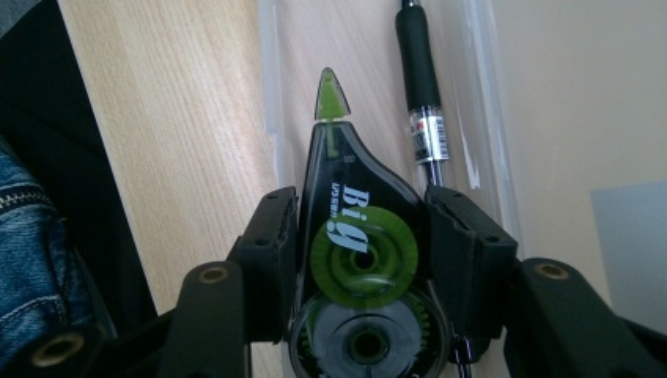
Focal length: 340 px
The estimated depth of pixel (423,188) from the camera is 13 cm.
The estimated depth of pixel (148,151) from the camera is 14 cm.
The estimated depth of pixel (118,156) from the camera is 14 cm.
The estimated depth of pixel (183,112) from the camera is 14 cm.
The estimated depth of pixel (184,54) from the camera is 14 cm.
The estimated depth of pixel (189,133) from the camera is 14 cm.
